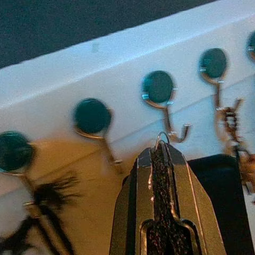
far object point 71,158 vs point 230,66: point 230,66
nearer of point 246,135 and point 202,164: point 202,164
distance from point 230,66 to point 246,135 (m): 0.05
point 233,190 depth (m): 0.10
